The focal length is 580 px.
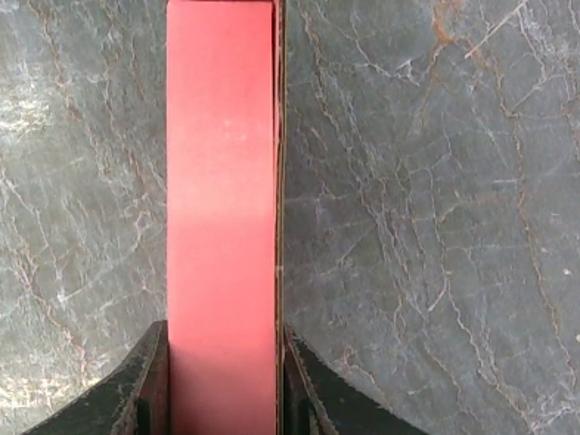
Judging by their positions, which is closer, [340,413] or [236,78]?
[340,413]

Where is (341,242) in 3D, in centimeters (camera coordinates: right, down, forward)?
(1.8, 0.9, 21.3)

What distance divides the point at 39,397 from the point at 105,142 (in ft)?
0.30

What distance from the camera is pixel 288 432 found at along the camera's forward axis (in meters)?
0.10

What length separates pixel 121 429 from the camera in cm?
7.9

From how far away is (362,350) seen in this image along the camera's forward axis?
8.32 inches

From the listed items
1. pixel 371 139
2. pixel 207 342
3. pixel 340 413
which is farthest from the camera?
pixel 371 139

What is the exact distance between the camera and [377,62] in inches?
8.75

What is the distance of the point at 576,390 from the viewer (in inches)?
9.00

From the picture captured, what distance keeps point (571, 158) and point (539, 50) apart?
43 mm

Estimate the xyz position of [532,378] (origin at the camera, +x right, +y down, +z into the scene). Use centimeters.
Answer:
(9.2, 6.2, 22.5)

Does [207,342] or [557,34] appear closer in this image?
[207,342]

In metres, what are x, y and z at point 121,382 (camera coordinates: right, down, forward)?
(-0.030, 0.030, 0.099)

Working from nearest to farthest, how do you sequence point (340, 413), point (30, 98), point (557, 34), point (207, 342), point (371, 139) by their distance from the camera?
1. point (340, 413)
2. point (207, 342)
3. point (30, 98)
4. point (371, 139)
5. point (557, 34)

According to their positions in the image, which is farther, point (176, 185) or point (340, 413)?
point (176, 185)

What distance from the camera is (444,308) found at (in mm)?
220

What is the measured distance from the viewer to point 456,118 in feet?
0.74

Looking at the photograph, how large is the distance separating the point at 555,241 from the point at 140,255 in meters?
0.16

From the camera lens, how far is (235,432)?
11.9cm

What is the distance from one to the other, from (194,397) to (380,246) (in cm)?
11.4

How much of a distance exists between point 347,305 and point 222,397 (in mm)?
99

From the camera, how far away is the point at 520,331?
0.23m

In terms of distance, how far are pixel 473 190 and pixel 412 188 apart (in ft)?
0.08
